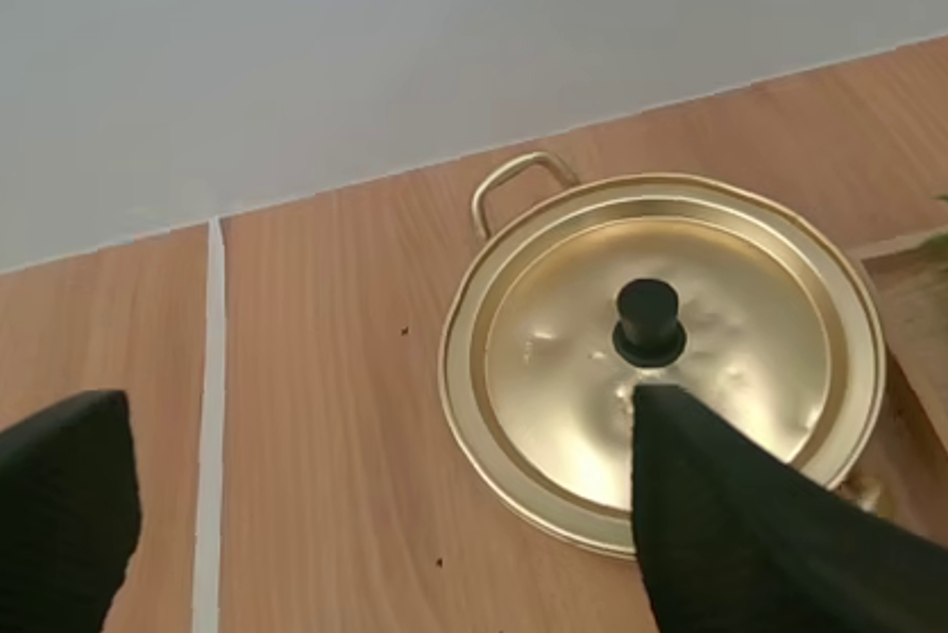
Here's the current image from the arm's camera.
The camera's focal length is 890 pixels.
<question>Would the pot located at (690,282) get closer to the centre if the camera's view shifted left?</question>
<answer>no</answer>
<question>Which way should the camera pan to push the lid knob further from the centre of the view, right or left?</question>
<answer>left</answer>
